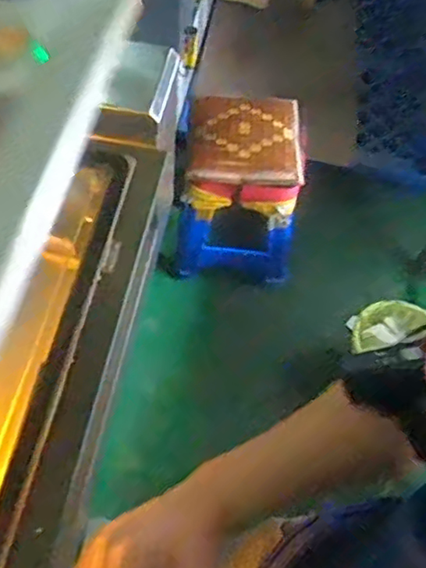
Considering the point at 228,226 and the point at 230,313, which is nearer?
the point at 228,226

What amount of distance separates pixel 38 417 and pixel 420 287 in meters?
1.69

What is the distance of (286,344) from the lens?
6.783 feet

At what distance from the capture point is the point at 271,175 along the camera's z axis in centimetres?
159.1

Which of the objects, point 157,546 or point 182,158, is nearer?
point 157,546

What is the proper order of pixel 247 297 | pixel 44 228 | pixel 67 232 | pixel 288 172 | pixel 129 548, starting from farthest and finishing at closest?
pixel 247 297 → pixel 288 172 → pixel 67 232 → pixel 44 228 → pixel 129 548

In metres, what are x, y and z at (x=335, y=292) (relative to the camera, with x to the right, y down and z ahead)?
(0.436, 0.024, 2.160)

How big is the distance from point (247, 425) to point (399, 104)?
1091 mm

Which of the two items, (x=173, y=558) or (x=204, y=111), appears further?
(x=204, y=111)

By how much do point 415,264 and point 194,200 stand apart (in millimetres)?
836

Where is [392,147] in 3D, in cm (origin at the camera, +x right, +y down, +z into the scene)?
(61.6, -47.4, 202.8)

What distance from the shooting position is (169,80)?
0.92 meters

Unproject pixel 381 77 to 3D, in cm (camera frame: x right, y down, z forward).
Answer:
(54.1, -66.3, 186.3)

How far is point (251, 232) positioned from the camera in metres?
1.82

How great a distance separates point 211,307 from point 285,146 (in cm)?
65.7

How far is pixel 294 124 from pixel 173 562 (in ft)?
4.58

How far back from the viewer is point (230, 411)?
5.718 feet

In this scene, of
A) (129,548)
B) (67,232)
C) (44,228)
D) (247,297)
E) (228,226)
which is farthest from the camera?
(247,297)

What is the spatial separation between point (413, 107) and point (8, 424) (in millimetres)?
1537

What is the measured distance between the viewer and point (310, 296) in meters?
2.09

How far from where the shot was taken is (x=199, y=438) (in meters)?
1.63

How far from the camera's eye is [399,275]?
6.890ft

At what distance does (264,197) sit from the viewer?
5.516 feet
